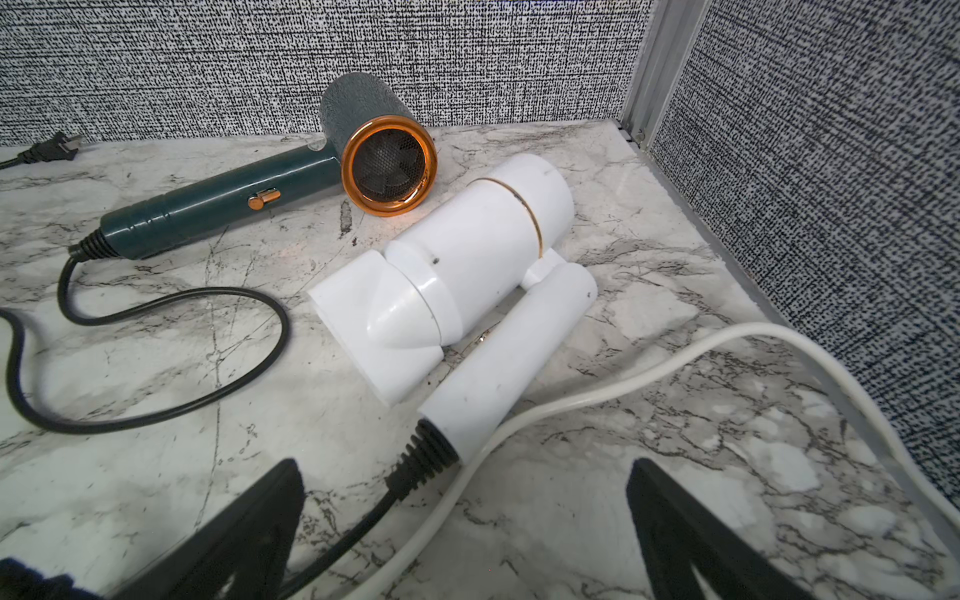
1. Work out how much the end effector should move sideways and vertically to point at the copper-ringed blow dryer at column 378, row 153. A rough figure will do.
left by 7 cm and up by 6 cm
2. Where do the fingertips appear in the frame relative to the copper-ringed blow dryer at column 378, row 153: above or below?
below
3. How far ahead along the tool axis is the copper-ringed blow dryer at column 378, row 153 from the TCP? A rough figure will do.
21 cm
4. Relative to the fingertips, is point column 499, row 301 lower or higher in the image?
higher
